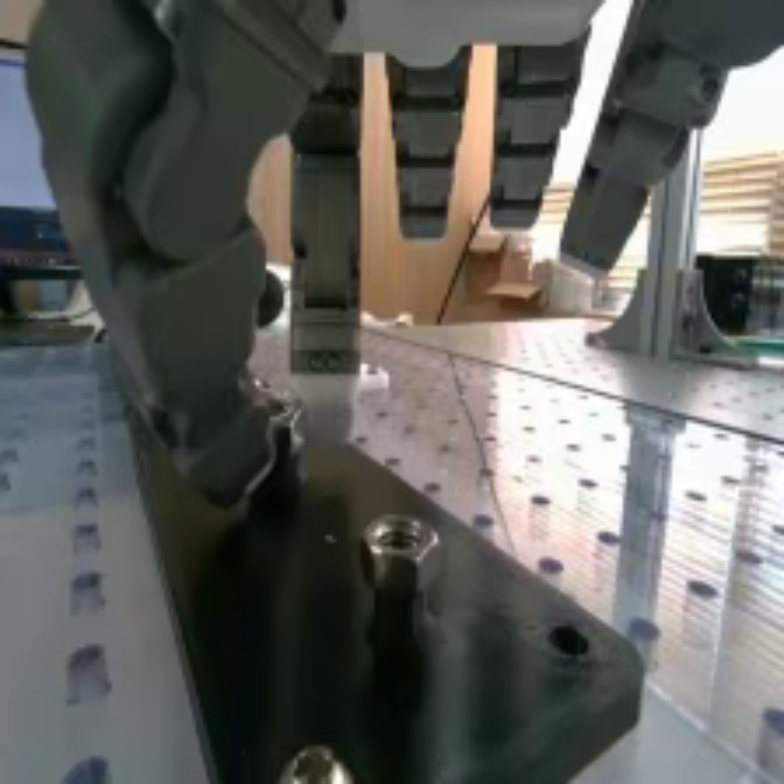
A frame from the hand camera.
What's the distance from my viewpoint to the larger nut seen at <400, 558>, in cm? Reply in plain English.
=> I'd estimate 7.9 centimeters.
Would the larger nut seen at <400, 558> go between two walls 3 centimeters apart? Reply YES or NO.
=> YES.
